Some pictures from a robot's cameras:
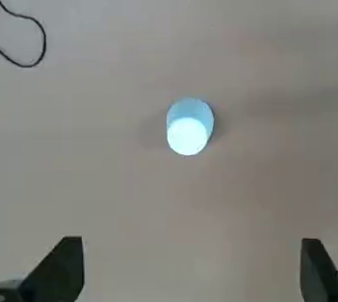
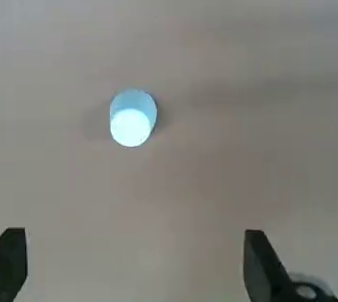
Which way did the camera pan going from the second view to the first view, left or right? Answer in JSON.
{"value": "left"}
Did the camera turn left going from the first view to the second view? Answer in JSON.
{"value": "no"}
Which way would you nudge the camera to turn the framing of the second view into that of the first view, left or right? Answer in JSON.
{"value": "left"}
